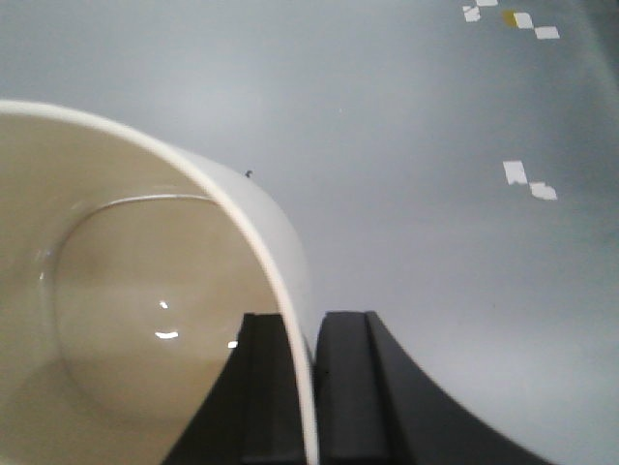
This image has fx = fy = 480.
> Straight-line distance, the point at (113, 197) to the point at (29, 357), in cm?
6.0 cm
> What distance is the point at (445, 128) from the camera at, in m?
1.380 m
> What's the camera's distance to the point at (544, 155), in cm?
131.1 cm
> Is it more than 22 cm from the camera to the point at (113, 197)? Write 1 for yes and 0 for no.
0
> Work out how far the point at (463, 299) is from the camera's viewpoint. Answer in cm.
112.2 cm
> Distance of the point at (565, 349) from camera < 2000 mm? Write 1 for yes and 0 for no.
1
